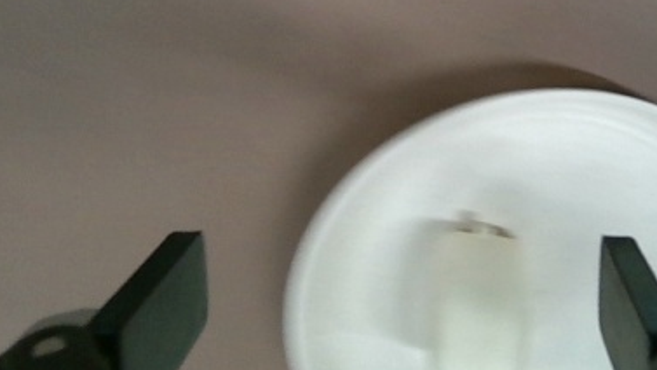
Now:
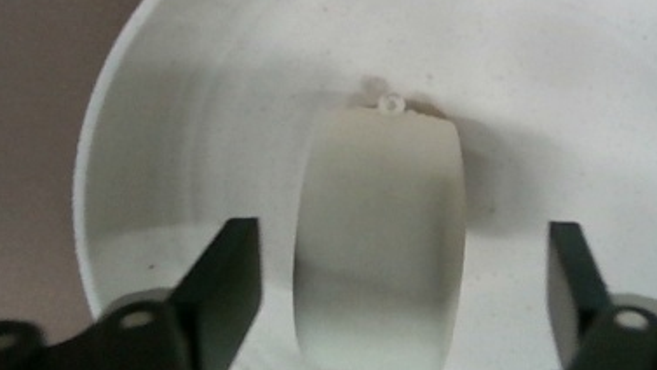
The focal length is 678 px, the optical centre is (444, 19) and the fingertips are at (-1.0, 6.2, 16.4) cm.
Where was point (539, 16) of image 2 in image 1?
[573, 177]
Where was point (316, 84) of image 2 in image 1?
[429, 214]
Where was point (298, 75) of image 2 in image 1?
[418, 209]
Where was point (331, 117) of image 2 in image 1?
[440, 236]
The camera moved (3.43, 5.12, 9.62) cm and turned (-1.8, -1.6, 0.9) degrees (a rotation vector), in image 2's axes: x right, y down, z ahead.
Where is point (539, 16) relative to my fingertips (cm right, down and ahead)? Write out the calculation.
In image 1: (573, 177)
Lens distortion: small
With the camera's turn undone = (573, 177) rotated by (1.8, 1.6, -0.9) degrees = (594, 153)
Disparity in y = 153 - 16 = 137 px
Pixels from centre = 153 - 19 = 134 px
Depth = (focal length * move down - pixels from centre * move ahead) / disparity = (678 * 5.12 - 134 * 9.62) / 137 = (3471.36 - 1289.08) / 137 = 2182.28 / 137 = 15.9 cm
Right of the camera = (x - centre x) * depth / focal length = (539 - 444) * 15.9 / 678 = 2.2 cm
Down from the camera = (y - centre y) * depth / focal length = (16 - 19) * 15.9 / 678 = -0.1 cm
From the fingertips = (right, down, depth) - fingertips = (2.2, -0.1, 15.9) - (-1.0, 6.2, 16.4) = (3.2, -6.3, -0.5) cm
Is that point where the fingertips would close? no
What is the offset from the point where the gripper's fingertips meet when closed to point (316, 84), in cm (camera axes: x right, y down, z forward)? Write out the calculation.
In image 1: (429, 214)
Lens distortion: small
With the camera's turn undone = (429, 214) rotated by (1.8, 1.6, -0.9) degrees = (451, 191)
Disparity in x = 451 - 316 = 135 px
Pixels from centre = 451 - 444 = 7 px
Depth = (focal length * move right - pixels from centre * move ahead) / disparity = (678 * 3.43 - 7 * 9.62) / 135 = (2325.54 - 67.34) / 135 = 2258.2 / 135 = 16.7 cm
Right of the camera = (x - centre x) * depth / focal length = (316 - 444) * 16.7 / 678 = -3.2 cm
Down from the camera = (y - centre y) * depth / focal length = (84 - 19) * 16.7 / 678 = 1.6 cm
From the fingertips = (right, down, depth) - fingertips = (-3.2, 1.6, 16.7) - (-1.0, 6.2, 16.4) = (-2.2, -4.6, 0.3) cm
Is that point where the fingertips would close? no
